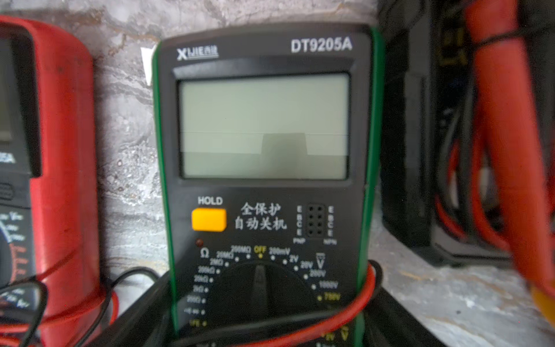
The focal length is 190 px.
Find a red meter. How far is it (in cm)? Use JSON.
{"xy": [49, 218], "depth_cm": 9.6}
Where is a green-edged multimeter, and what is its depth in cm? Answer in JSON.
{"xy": [268, 95], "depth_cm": 6.7}
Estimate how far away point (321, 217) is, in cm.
6.6
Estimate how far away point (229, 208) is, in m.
0.069
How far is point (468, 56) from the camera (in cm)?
5.3
